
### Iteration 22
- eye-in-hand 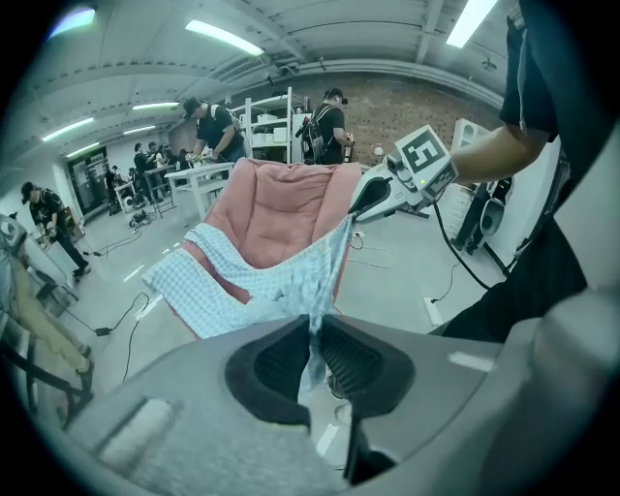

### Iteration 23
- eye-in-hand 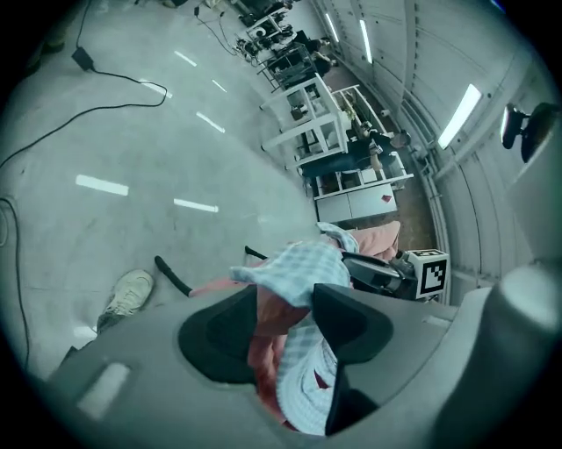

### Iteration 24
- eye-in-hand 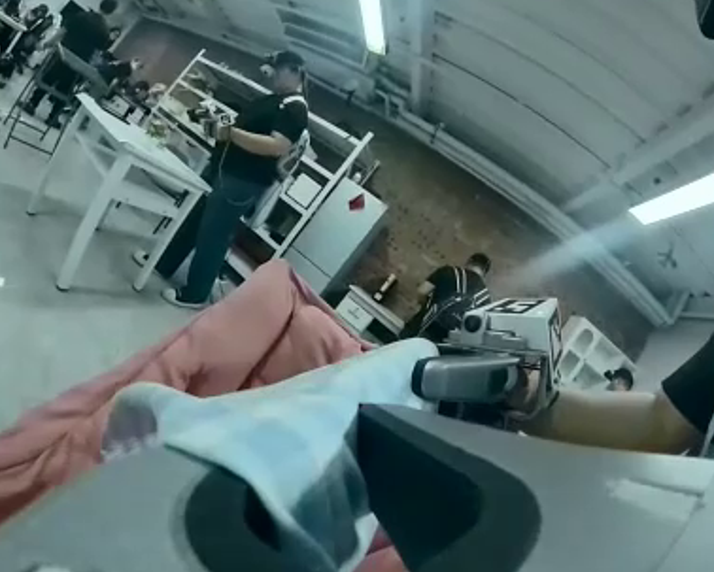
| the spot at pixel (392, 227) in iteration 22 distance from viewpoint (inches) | 76.6 |
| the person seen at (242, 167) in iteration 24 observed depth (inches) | 55.7 |
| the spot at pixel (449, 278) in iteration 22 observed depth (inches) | 45.0 |
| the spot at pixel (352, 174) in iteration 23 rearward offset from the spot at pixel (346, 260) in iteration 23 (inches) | 89.2 |
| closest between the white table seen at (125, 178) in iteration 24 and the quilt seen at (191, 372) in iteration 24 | quilt |
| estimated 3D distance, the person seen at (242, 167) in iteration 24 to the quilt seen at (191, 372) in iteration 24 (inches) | 52.0 |
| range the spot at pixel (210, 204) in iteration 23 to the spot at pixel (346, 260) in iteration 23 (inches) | 26.1 |
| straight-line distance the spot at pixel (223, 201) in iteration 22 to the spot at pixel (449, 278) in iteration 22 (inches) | 76.1 |
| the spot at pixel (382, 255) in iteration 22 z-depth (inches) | 55.5 |
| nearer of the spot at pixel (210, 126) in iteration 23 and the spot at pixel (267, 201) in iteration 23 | spot at pixel (210, 126) in iteration 23 |
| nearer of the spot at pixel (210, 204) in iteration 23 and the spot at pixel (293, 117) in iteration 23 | spot at pixel (210, 204) in iteration 23 |
